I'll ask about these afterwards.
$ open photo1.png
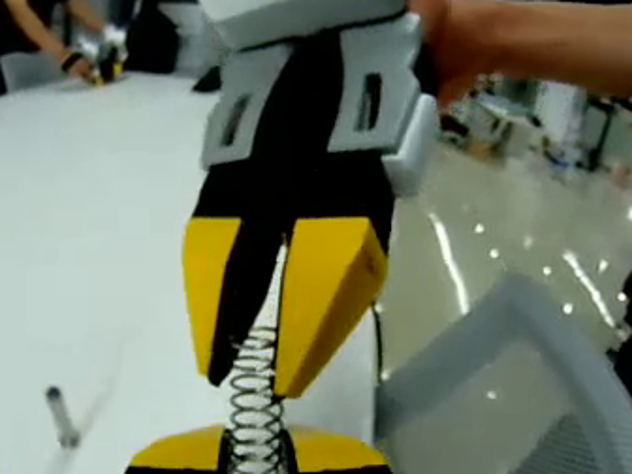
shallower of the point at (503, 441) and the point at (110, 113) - the point at (503, 441)
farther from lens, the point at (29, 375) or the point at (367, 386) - the point at (367, 386)
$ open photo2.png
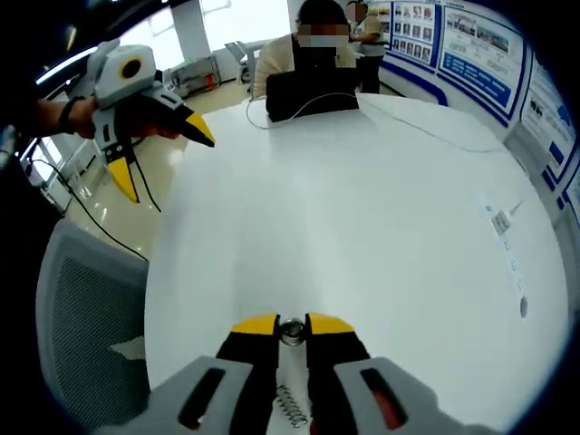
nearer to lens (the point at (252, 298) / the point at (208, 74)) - the point at (252, 298)
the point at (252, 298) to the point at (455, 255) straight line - 27 cm
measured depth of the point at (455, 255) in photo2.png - 19 cm
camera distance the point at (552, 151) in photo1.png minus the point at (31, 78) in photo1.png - 420 cm
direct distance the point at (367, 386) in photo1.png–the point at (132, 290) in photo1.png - 25 cm
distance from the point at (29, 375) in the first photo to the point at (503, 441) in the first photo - 36 cm
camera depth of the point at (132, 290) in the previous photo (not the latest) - 37 cm
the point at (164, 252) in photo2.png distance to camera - 22 cm
